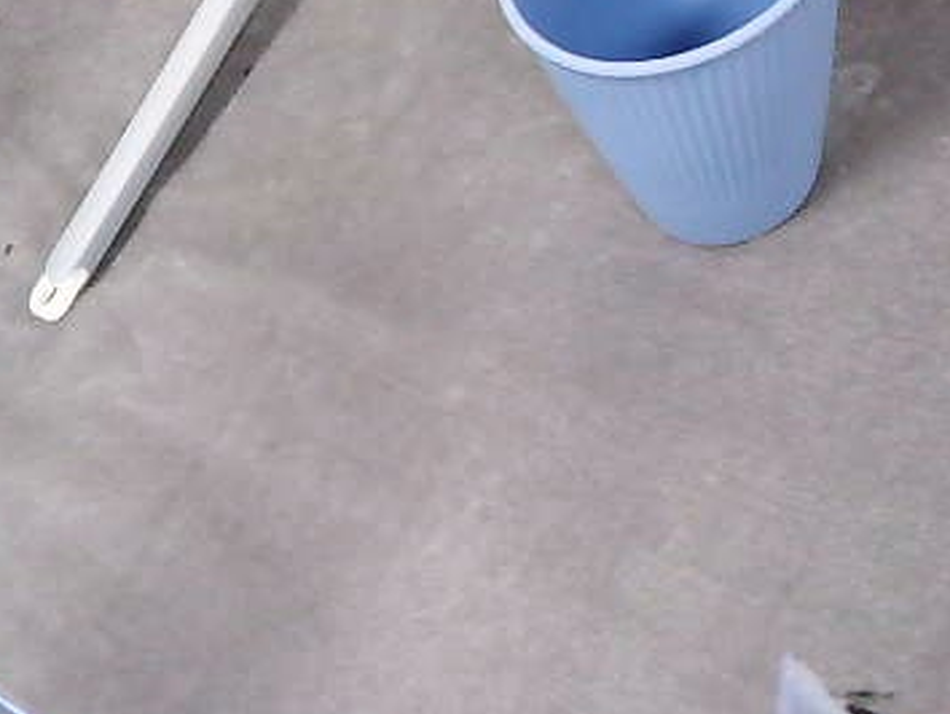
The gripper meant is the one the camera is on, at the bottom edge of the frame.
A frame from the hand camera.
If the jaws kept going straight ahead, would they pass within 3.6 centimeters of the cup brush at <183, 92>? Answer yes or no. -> No
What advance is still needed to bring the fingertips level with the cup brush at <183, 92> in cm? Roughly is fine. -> 38 centimeters
